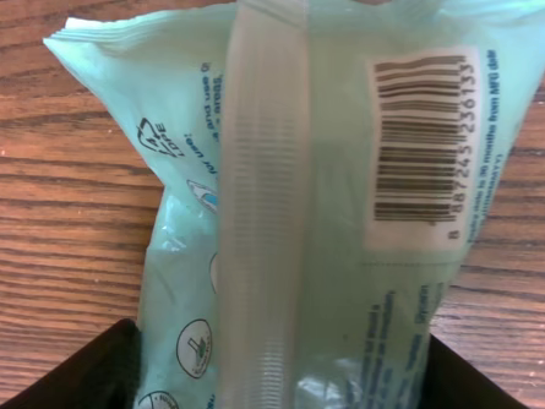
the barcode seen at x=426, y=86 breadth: 0.016 m
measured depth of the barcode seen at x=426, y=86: 0.062 m
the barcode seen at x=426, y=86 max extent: 0.029 m
